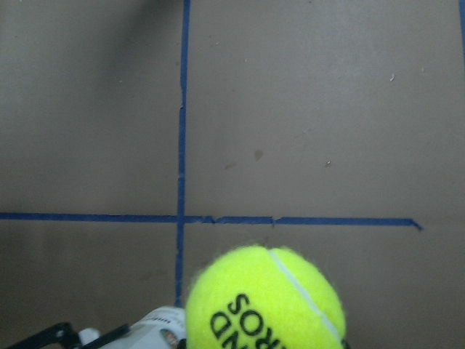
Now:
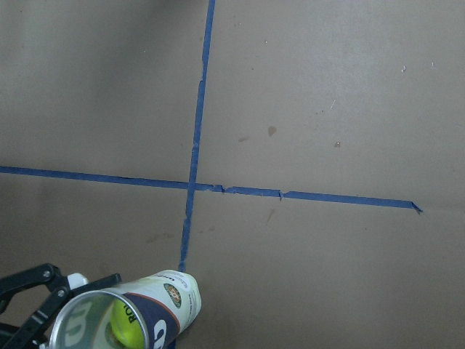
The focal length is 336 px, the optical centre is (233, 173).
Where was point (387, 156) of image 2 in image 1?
[381, 172]
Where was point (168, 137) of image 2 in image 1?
[153, 170]
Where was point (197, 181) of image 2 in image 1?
[185, 214]
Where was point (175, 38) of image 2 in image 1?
[152, 65]
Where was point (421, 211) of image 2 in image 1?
[422, 229]
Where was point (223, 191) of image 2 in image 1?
[213, 222]
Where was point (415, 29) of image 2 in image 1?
[401, 33]
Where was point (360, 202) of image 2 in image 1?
[355, 223]
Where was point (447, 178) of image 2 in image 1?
[445, 191]
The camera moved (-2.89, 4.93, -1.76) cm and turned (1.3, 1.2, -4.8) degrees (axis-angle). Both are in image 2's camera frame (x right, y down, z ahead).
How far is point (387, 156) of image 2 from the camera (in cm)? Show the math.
Same point in image 1: (381, 172)
Lens distortion: small
With the camera's turn undone = (381, 172) rotated by (-1.3, -1.2, 4.8) degrees = (372, 192)
Shift in y = 192 - 156 = 36 px
Pixels from centre = 192 - 173 = 19 px
Depth = (focal length * move down - pixels from centre * move ahead) / shift = (336 * 4.93 - 19 * (-1.76)) / 36 = (1656.48 - (-33.44)) / 36 = 1689.92 / 36 = 46.9 cm
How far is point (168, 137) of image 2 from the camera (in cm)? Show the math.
Same point in image 1: (153, 170)
Lens distortion: small
With the camera's turn undone = (153, 170) rotated by (-1.3, -1.2, 4.8) degrees = (146, 171)
Shift in y = 171 - 137 = 34 px
Pixels from centre = 171 - 173 = -2 px
Depth = (focal length * move down - pixels from centre * move ahead) / shift = (336 * 4.93 - (-2) * (-1.76)) / 34 = (1656.48 - 3.52) / 34 = 1652.96 / 34 = 48.6 cm
